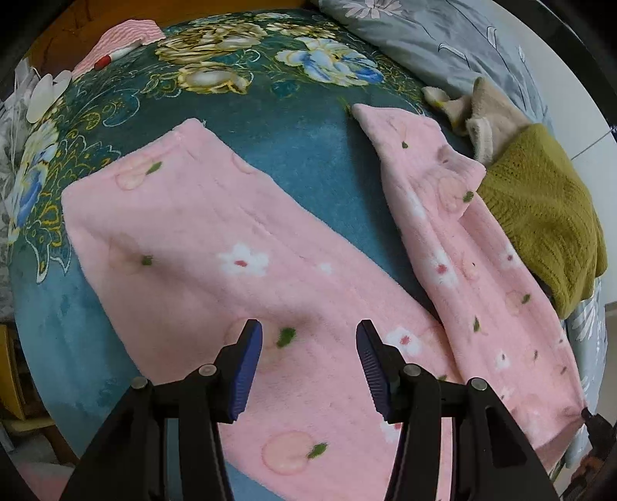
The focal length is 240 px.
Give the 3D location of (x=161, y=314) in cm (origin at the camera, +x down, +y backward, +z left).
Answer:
(3.7, -14.5, 10.5)

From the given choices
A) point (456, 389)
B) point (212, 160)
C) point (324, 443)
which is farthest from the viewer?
point (212, 160)

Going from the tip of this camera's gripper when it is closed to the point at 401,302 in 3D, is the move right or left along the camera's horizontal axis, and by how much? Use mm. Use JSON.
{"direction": "right", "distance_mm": 83}

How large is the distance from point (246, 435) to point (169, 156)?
244 millimetres

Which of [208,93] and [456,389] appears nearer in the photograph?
[456,389]

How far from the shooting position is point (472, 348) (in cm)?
18.3

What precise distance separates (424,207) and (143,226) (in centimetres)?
26.3

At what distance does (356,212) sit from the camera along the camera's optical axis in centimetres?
22.1

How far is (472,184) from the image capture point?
220mm

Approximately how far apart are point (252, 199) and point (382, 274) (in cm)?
12.7

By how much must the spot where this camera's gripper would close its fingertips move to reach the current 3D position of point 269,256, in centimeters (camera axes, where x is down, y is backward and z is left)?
(-4.0, -4.6, 2.8)

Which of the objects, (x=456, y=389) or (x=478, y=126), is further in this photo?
(x=478, y=126)

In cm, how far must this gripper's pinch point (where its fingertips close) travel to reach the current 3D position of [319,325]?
4.5

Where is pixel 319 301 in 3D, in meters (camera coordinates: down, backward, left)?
(0.028, -0.177, -0.009)

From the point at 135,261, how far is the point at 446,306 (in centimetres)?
26.8

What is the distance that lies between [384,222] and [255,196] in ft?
0.414

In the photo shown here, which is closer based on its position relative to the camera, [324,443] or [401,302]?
[324,443]

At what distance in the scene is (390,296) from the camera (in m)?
0.196

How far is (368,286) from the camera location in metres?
0.193

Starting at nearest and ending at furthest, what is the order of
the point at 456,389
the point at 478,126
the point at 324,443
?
the point at 456,389 → the point at 324,443 → the point at 478,126

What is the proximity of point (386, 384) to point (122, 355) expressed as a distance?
7.54 inches

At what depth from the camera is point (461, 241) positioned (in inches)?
8.96

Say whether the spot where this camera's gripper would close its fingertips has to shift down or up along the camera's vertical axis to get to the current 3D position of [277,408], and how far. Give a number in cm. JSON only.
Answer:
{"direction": "down", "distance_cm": 7.0}

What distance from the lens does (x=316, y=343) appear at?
16.8cm

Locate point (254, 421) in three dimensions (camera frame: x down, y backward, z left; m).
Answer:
(0.114, -0.141, 0.038)

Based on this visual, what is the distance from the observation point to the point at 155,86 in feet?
0.696

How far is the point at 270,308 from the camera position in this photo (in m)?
0.166
